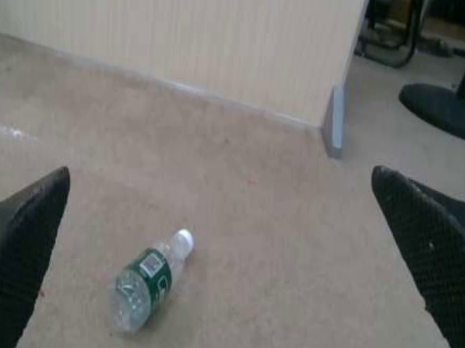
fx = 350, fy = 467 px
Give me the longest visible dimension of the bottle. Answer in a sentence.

That's around 16.9 centimetres.

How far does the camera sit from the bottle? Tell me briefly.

Roughly 42.9 centimetres from the viewpoint.

